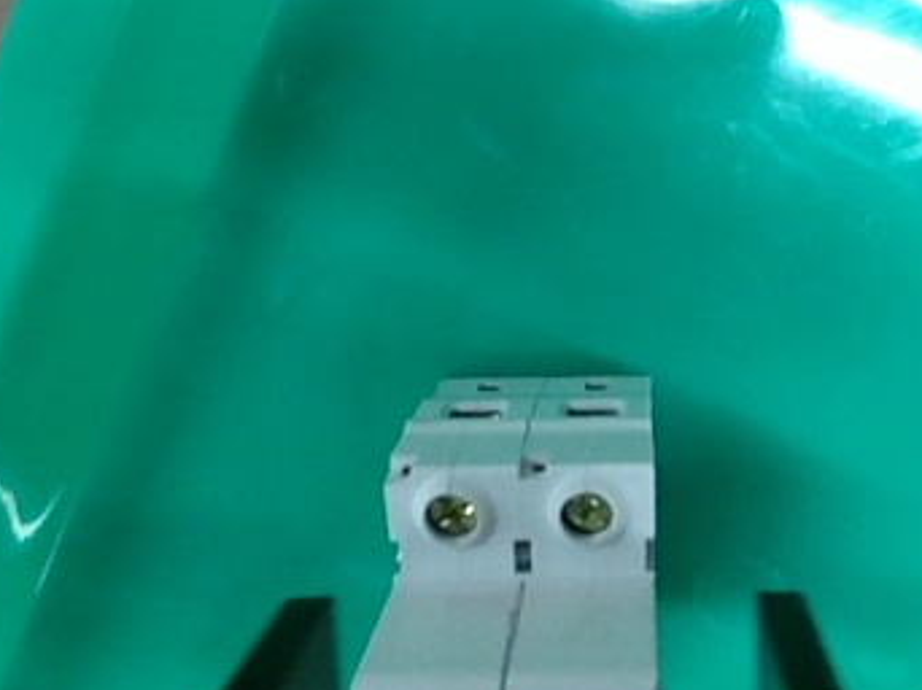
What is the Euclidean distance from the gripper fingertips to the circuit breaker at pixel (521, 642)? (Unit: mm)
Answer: 38mm
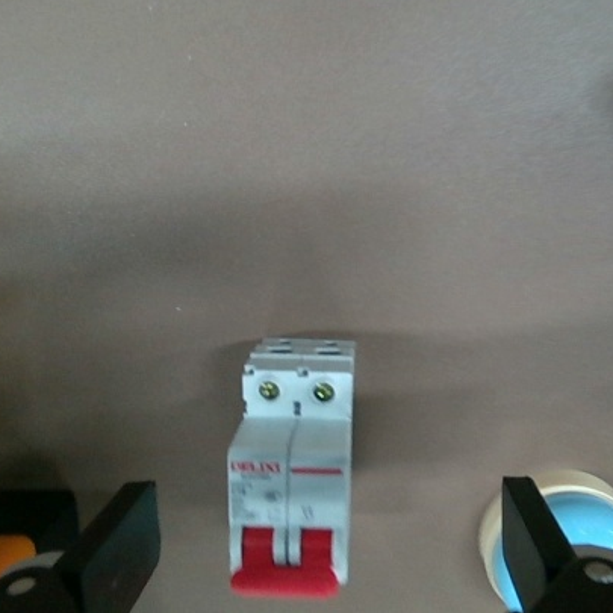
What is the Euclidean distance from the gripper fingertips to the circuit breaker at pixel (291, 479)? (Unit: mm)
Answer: 16mm
